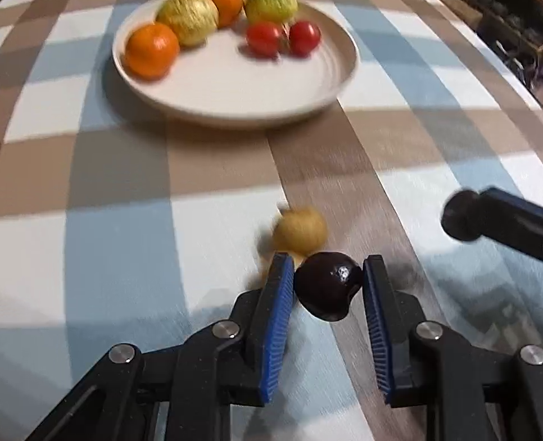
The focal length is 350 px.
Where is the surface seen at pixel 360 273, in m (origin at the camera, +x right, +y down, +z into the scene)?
(0.033, 0.021, 0.127)

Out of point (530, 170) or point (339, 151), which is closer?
point (339, 151)

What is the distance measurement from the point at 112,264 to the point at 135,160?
69mm

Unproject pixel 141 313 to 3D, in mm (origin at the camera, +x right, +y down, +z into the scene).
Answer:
(-64, 46, 158)

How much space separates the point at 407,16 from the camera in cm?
37.9

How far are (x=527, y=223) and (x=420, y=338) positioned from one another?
0.085 meters

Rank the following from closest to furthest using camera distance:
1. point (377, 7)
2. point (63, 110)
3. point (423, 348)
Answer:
point (423, 348)
point (63, 110)
point (377, 7)

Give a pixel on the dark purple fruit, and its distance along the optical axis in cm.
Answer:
(326, 293), 12.1 cm

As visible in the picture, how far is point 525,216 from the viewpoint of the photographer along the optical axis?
118mm

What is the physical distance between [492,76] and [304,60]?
252 millimetres

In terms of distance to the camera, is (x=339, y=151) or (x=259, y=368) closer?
(x=259, y=368)

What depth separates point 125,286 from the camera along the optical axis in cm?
16.3

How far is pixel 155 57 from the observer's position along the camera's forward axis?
0.706ft

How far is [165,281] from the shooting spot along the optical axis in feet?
0.551

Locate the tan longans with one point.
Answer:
(299, 230)

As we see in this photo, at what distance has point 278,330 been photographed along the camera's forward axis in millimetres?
93

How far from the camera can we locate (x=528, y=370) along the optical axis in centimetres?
5.7

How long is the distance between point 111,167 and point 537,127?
0.415 meters

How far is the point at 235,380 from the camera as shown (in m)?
0.075
